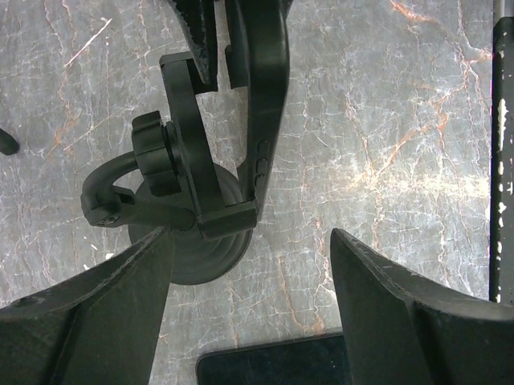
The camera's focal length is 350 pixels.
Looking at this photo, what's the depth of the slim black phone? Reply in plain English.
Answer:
It's 0.284 m away.
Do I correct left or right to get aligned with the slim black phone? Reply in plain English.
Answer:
Confirmed: right.
